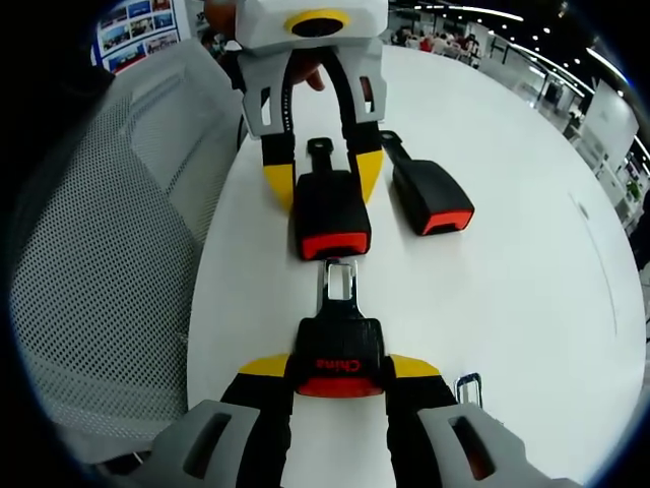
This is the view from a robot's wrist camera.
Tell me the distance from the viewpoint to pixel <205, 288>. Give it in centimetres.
Approx. 14.9 cm
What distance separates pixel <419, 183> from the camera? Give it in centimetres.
Approx. 15.8 cm
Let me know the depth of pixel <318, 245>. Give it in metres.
Approx. 0.142 m
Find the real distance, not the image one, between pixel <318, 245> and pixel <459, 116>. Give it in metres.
Approx. 0.380 m
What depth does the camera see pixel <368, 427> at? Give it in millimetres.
Approx. 101 mm
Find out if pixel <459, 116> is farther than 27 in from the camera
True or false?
False
